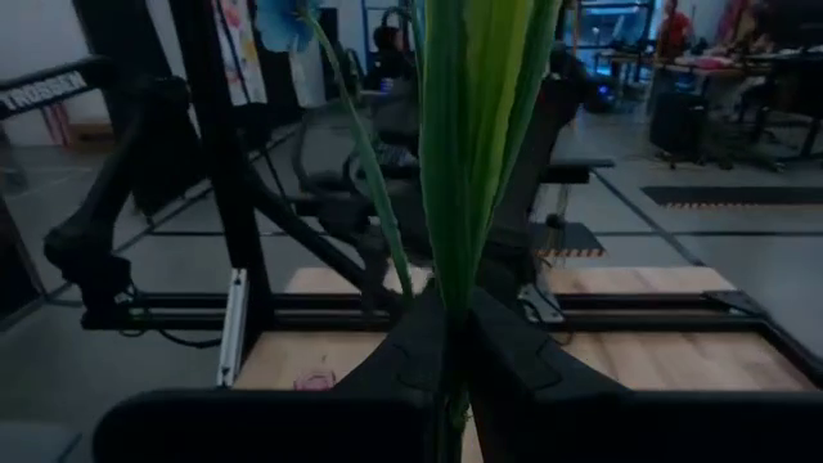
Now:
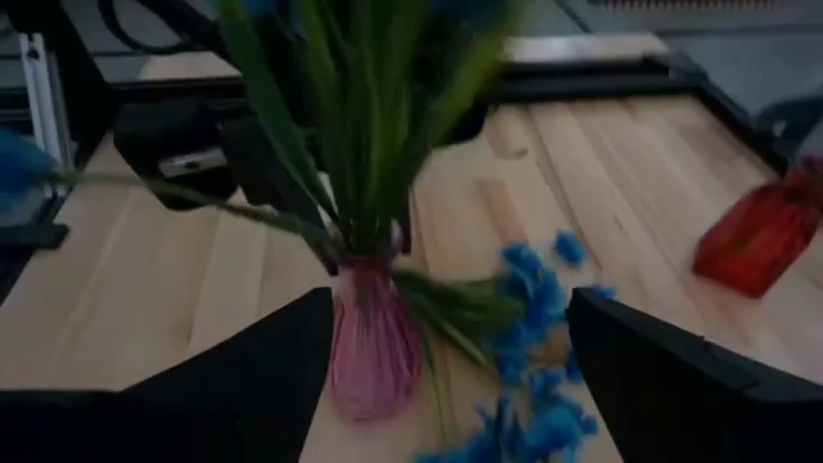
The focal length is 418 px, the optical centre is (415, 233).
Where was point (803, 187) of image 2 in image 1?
out of view
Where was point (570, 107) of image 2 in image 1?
[638, 336]
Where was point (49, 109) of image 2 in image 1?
[237, 319]
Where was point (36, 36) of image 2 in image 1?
[242, 270]
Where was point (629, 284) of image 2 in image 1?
out of view
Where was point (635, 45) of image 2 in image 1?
[697, 281]
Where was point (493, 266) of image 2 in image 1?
out of view
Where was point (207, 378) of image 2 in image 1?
on the gripper
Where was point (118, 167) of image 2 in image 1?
[269, 363]
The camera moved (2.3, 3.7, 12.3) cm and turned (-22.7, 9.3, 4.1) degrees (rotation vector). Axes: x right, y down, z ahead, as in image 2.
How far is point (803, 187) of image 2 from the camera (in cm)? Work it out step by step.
In image 1: out of view, so can't triangulate
Depth by eye ~ 28.1 cm
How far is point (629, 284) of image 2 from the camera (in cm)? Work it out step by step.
In image 1: out of view, so can't triangulate
Depth by eye ~ 34.0 cm
